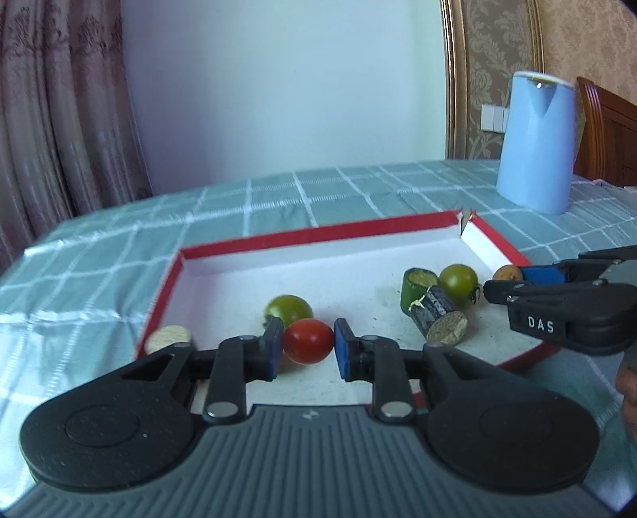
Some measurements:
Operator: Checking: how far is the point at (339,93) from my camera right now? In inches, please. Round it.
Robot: 37in.
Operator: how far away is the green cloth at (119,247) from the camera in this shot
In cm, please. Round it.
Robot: 37cm.
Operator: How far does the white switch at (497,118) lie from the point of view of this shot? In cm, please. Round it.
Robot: 81cm.
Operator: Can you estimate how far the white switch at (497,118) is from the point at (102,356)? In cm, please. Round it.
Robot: 118cm.
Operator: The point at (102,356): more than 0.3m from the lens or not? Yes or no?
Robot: No.
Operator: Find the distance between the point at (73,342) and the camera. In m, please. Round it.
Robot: 0.21m.
